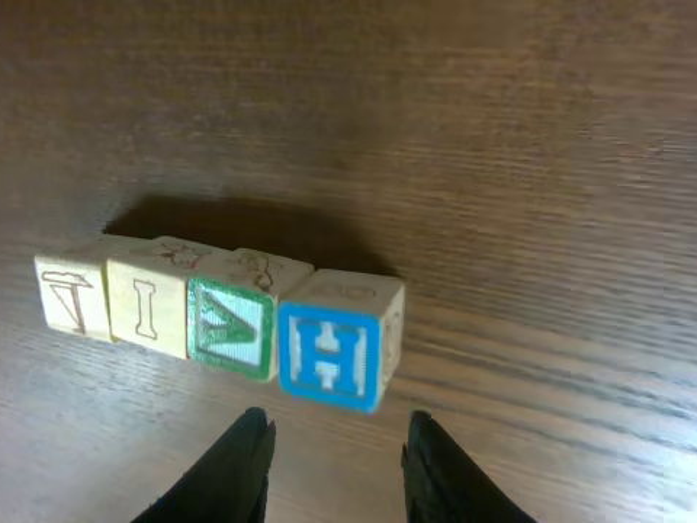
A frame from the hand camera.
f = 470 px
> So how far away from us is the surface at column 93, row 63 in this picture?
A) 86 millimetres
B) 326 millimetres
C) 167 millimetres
C) 167 millimetres
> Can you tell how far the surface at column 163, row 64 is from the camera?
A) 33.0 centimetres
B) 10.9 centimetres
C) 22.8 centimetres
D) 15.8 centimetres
D) 15.8 centimetres
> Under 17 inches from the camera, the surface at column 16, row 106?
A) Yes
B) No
A) Yes
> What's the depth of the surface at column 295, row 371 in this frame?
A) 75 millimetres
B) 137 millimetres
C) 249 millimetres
B) 137 millimetres
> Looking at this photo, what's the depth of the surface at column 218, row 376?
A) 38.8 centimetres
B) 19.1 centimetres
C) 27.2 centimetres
B) 19.1 centimetres
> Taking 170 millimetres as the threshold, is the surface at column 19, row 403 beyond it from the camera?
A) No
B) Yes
B) Yes
